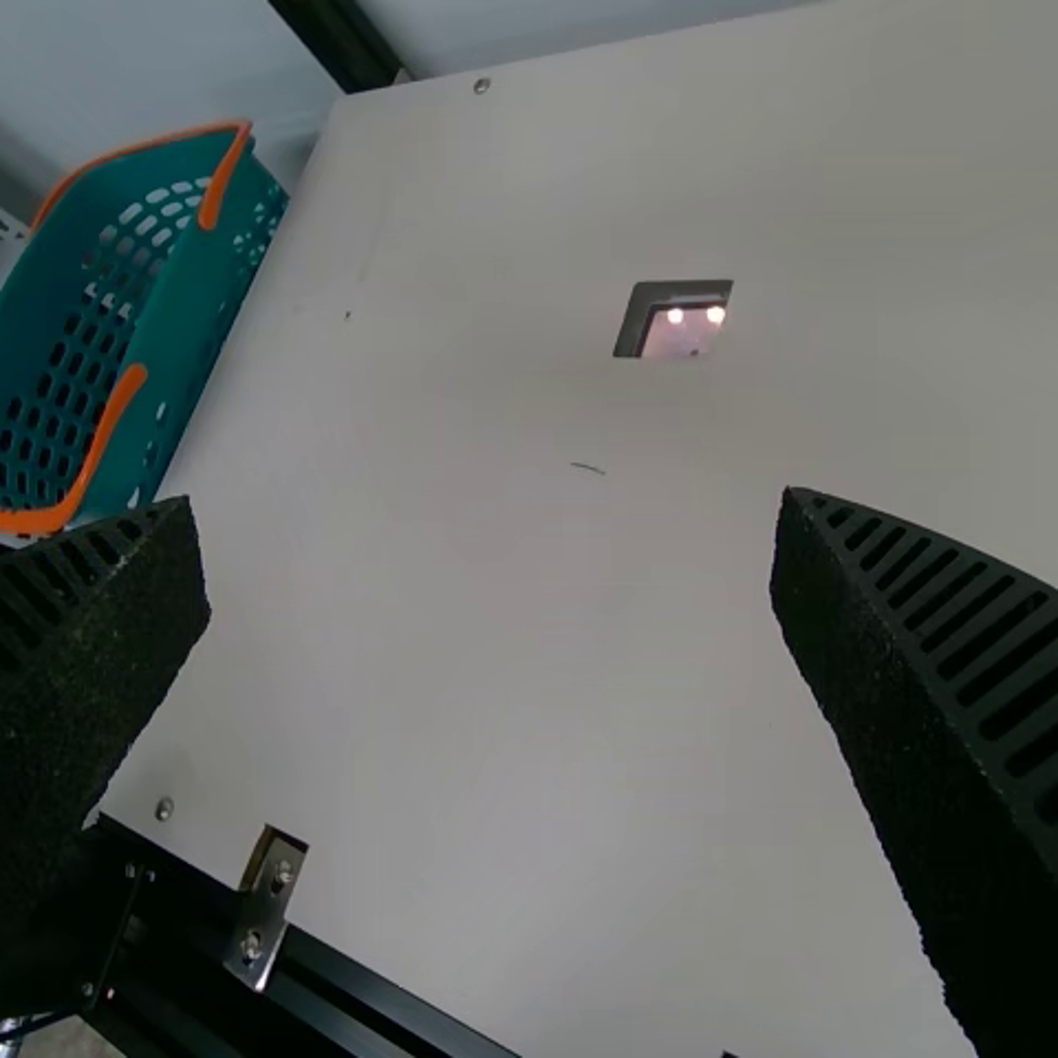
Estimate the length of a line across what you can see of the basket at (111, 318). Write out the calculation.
Real size: about 39.4 cm
Edges: (7, 531), (209, 127)
Size in pixels = sqrt((209 - 7)^2 + (531 - 127)^2) = 452 px
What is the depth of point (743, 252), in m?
0.48
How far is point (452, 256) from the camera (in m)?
0.61
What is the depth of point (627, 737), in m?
0.41
